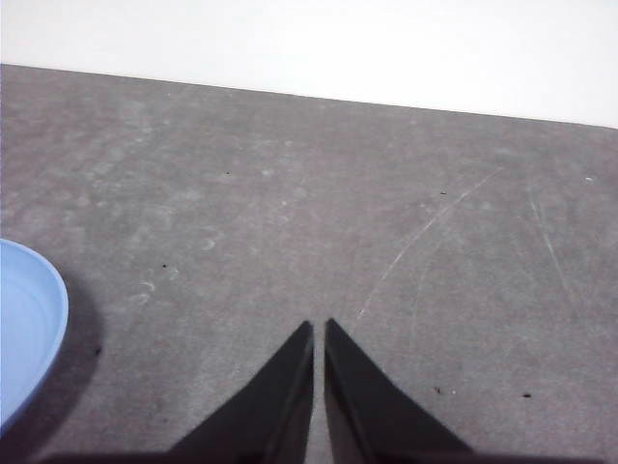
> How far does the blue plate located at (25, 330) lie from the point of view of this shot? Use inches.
10.0in
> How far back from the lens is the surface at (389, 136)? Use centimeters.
58.0cm
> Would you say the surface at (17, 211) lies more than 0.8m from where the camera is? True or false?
false
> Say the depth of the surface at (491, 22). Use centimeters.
61.9cm
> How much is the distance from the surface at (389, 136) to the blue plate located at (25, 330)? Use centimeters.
45.9cm
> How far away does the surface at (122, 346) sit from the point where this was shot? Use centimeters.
25.6cm
